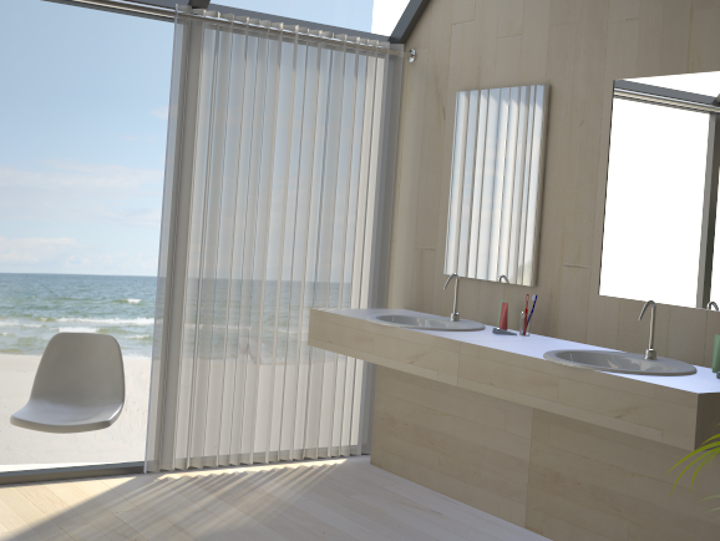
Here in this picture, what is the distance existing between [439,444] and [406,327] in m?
0.71

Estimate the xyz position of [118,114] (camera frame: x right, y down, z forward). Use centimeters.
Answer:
(-318, -208, 1495)

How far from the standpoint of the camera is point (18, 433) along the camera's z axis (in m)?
14.9

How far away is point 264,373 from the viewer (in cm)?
530

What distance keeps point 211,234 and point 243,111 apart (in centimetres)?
59

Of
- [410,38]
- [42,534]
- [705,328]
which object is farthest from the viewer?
[410,38]

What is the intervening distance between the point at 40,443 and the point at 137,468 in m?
10.4

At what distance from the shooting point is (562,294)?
14.9ft

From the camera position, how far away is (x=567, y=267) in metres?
4.53

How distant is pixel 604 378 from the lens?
358cm

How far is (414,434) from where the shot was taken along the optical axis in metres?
5.22

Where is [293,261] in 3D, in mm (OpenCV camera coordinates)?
(-317, -46, 5365)

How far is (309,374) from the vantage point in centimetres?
546

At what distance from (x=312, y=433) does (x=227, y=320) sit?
751 mm

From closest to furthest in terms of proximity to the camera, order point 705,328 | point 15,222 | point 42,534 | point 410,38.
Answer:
point 705,328
point 42,534
point 410,38
point 15,222

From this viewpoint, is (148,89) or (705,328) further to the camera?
(148,89)

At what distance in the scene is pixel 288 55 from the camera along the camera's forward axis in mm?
5224

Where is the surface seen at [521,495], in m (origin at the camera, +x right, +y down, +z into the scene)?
(0.67, 0.93, 4.54)

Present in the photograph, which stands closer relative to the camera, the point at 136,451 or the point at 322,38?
the point at 322,38

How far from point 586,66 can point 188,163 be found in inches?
71.6

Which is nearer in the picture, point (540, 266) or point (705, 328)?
point (705, 328)

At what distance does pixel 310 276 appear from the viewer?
5.38 metres

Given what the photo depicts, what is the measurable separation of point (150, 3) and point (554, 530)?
2.85 metres
